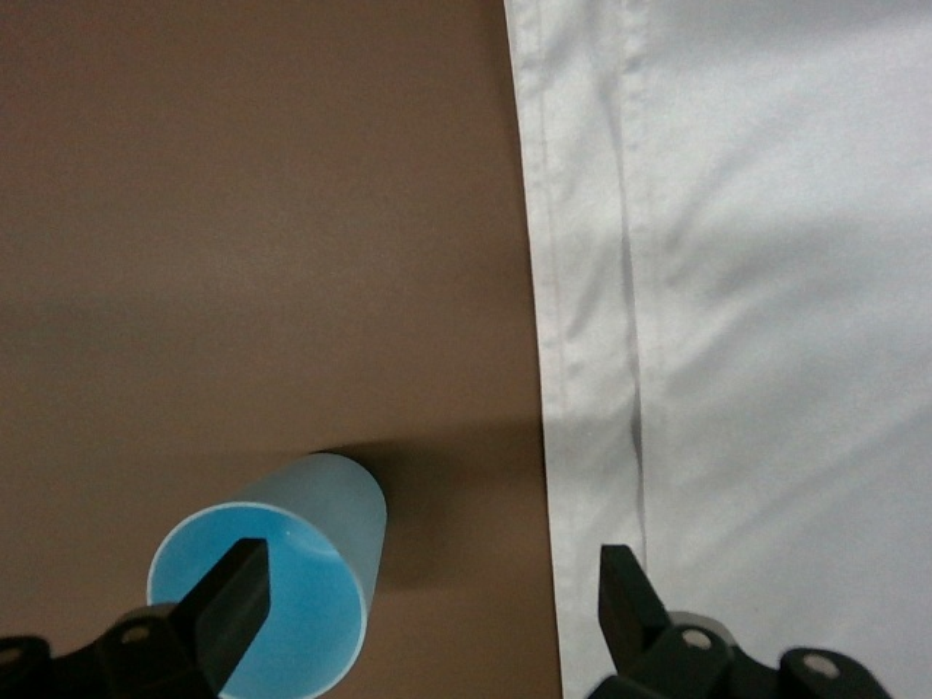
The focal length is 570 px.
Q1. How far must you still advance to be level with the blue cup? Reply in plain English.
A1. The gripper's remaining advance to be level with the blue cup is 35 millimeters.

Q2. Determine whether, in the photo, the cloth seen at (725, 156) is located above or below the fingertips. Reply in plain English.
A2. In the photo, the cloth seen at (725, 156) is above the fingertips.

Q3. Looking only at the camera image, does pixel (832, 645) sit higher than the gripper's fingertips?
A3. No.

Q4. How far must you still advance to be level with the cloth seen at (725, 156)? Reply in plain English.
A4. The gripper's remaining advance to be level with the cloth is 81 millimeters.

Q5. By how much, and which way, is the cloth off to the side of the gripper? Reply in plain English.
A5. The lateral move that lines the hand up with the cloth is 116 millimeters right.

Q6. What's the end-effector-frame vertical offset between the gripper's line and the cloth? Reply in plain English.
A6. Measured in the wrist cam image, the cloth's vertical distance from the end effector's aim line is 138 millimeters up.

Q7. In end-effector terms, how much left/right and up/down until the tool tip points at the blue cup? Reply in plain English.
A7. Aiming the tool tip at the blue cup without moving forward requires 43 millimeters left and 5 millimeters up.

